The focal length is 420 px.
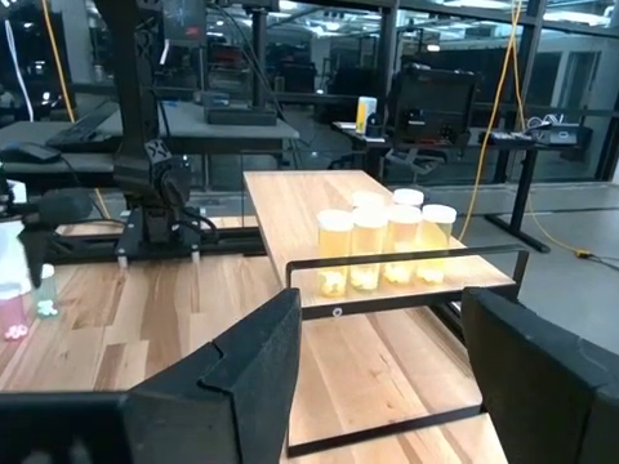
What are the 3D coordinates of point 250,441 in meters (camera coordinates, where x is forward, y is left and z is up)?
(0.067, 0.009, -0.033)

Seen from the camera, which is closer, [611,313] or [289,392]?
[289,392]

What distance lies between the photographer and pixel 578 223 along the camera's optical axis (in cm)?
338.5

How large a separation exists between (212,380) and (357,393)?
39.1 cm

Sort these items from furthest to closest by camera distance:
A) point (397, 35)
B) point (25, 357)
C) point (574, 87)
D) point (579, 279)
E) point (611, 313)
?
point (574, 87) > point (397, 35) > point (579, 279) > point (611, 313) > point (25, 357)

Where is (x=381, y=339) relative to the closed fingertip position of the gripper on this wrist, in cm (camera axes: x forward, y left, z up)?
(39.8, -6.7, -11.3)

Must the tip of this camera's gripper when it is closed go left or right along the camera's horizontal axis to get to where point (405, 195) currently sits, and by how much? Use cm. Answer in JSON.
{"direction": "right", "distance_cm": 6.5}

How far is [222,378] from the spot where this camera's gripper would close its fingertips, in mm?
56

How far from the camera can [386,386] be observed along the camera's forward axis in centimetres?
43.2

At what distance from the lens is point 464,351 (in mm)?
486

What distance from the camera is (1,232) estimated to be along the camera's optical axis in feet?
1.749

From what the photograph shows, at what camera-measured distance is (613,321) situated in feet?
6.702

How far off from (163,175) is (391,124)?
1.892 metres

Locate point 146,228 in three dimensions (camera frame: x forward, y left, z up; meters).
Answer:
(0.685, 0.255, 0.005)

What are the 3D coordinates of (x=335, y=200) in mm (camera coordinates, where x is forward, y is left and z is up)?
(537, -35, 41)

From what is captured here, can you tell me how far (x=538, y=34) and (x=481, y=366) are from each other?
4.586 metres

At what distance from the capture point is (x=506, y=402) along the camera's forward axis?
7.9 cm

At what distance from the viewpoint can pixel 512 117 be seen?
3.622 meters

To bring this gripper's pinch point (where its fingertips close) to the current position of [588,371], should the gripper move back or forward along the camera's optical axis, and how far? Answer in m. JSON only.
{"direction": "back", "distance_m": 0.049}

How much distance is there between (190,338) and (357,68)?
11.050 ft

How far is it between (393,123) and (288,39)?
156.9cm

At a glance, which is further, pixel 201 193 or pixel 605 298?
pixel 201 193

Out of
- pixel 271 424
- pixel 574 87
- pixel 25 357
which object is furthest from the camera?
pixel 574 87

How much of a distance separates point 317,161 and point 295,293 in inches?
143.16

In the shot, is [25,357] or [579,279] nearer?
[25,357]

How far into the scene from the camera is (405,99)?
2225 millimetres

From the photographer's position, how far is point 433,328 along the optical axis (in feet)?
1.741
